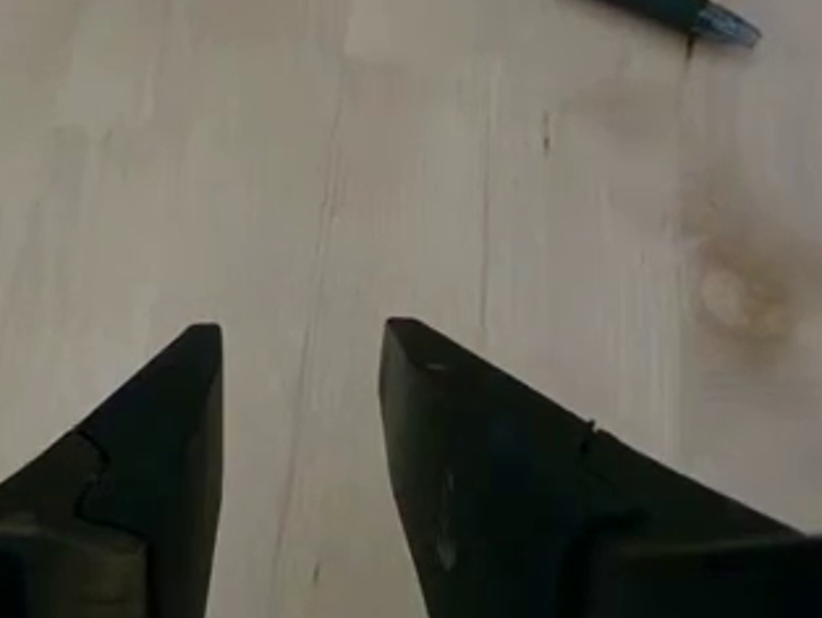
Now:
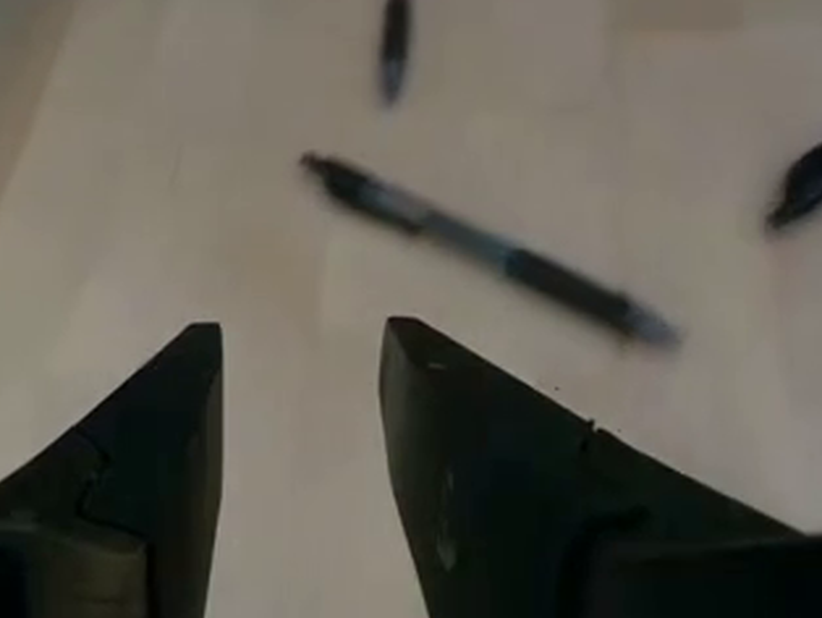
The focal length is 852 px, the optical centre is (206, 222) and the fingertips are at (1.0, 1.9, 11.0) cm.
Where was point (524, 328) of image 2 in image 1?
[577, 40]
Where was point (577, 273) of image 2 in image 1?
out of view
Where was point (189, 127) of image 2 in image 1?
out of view
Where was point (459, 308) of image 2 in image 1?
[500, 27]
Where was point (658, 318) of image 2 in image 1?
[732, 16]
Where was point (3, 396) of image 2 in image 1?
[6, 156]
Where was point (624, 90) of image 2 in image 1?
out of view
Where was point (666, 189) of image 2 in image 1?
out of view
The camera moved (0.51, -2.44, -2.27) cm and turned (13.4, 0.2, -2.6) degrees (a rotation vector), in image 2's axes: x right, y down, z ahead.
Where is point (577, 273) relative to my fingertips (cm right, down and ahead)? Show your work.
Same point in image 1: out of view, so can't triangulate
Estimated depth ≈ 27.0 cm
Right of the camera = (x − centre x) × depth ÷ focal length = (577 − 206) × 27.0 ÷ 852 = 11.8 cm
Down from the camera = (y − centre y) × depth ÷ focal length = (273 − 222) × 27.0 ÷ 852 = 1.6 cm
Offset = (right, down, depth) − fingertips = (11.8, 1.6, 27.0) − (1.0, 1.9, 11.0) = (10.8, -0.3, 16.0) cm
Between the fingers? no
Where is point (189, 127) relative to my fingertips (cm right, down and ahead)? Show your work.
Same point in image 1: out of view, so can't triangulate
Estimated depth ≈ 35.6 cm
Right of the camera = (x − centre x) × depth ÷ focal length = (189 − 206) × 35.6 ÷ 852 = -0.7 cm
Down from the camera = (y − centre y) × depth ÷ focal length = (127 − 222) × 35.6 ÷ 852 = -4.0 cm
Offset = (right, down, depth) − fingertips = (-0.7, -4.0, 35.6) − (1.0, 1.9, 11.0) = (-1.7, -5.9, 24.6) cm
Between the fingers? no
